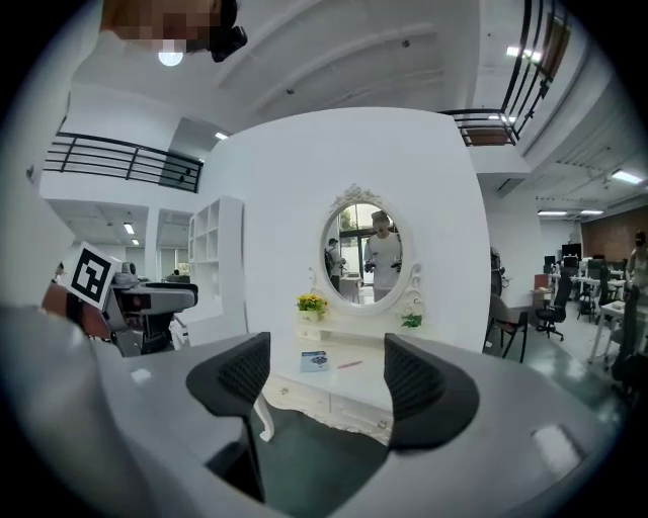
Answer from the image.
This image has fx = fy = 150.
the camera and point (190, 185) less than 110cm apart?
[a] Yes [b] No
b
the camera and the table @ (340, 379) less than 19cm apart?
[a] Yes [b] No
b
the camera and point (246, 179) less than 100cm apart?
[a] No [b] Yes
a
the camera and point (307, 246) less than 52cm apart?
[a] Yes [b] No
b
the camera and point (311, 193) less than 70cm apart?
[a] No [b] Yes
a
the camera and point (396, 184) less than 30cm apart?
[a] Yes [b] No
b
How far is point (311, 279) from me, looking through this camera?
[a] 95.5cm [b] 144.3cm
a
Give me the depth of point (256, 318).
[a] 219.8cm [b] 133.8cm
b
